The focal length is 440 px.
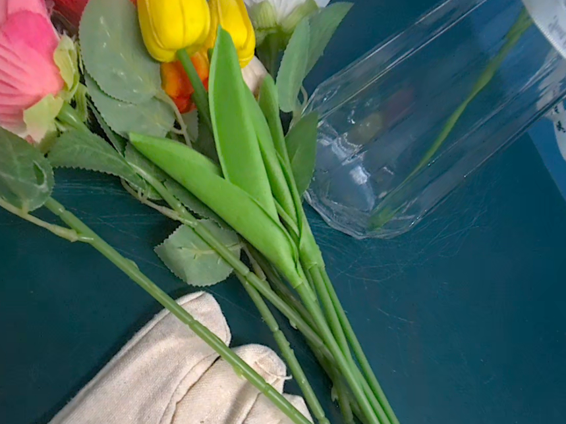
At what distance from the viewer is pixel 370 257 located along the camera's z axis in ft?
1.103

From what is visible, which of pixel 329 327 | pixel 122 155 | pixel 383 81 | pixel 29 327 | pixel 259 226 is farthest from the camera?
pixel 383 81

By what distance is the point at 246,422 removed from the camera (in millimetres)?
207

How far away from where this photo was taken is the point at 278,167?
0.254m

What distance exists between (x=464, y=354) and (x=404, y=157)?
0.159 m

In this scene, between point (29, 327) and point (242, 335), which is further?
point (242, 335)

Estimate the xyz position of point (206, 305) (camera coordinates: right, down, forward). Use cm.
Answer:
(-3.9, 4.5, 22.1)

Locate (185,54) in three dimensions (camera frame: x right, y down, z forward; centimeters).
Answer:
(-4.8, -7.0, 21.9)

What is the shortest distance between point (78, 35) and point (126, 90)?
0.099 ft

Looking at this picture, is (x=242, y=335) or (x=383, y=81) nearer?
(x=242, y=335)

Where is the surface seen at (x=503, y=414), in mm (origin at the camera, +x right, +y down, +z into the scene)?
(155, 140, 357)

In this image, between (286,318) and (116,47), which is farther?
(286,318)

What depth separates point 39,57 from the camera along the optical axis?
0.539 feet

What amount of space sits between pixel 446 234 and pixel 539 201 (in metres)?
0.199

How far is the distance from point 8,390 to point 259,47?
10.00 inches

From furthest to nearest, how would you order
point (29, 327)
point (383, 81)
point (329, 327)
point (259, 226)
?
1. point (383, 81)
2. point (329, 327)
3. point (259, 226)
4. point (29, 327)

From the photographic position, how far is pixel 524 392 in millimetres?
387

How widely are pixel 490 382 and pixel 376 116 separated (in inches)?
8.36

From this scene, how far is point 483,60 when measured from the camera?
10.09 inches

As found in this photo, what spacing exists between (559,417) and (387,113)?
11.37 inches

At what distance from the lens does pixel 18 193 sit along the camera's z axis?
0.474 feet

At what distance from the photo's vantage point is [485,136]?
27.7cm

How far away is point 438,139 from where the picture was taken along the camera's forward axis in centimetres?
27.7
